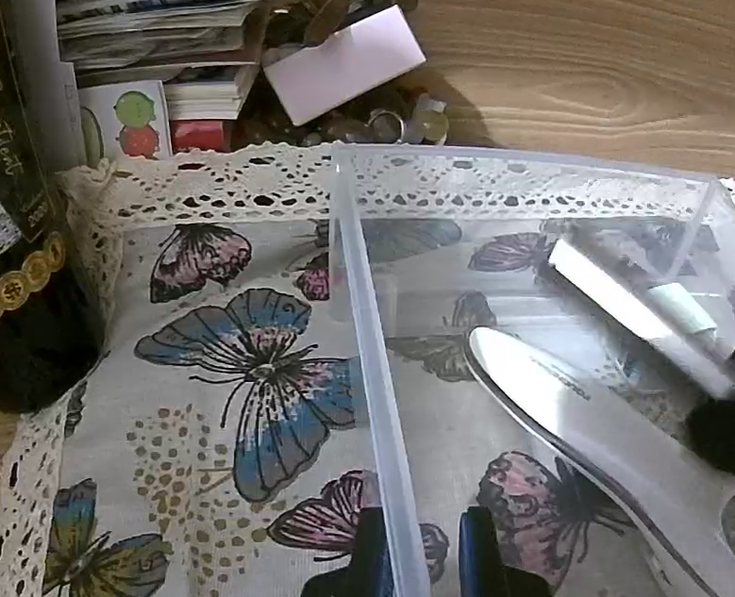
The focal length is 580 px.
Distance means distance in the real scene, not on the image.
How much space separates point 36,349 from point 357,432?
130 millimetres

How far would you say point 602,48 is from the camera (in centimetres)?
34.3

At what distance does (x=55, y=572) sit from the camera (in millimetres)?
154

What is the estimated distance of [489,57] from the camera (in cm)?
34.3

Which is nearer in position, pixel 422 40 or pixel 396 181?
pixel 396 181

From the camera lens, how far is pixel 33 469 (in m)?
0.186

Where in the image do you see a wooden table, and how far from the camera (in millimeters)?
(620, 55), 346 millimeters

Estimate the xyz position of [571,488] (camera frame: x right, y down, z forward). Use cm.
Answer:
(6.9, 6.3, 18.0)

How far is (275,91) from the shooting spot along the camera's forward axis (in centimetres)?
27.0

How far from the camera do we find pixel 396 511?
9.7cm

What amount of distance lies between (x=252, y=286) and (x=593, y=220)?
0.485 feet

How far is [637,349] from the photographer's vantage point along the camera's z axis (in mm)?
211

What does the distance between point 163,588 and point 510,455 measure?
124 millimetres

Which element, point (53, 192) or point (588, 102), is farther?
point (588, 102)

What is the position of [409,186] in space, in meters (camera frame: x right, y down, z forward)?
(0.015, -0.042, 0.213)

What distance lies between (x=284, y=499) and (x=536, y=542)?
8.2 cm

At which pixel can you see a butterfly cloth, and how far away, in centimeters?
[205,375], 21.5 centimeters

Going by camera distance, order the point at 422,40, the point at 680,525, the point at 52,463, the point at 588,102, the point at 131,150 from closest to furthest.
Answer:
the point at 680,525 < the point at 52,463 < the point at 131,150 < the point at 422,40 < the point at 588,102

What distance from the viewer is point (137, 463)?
0.610 feet
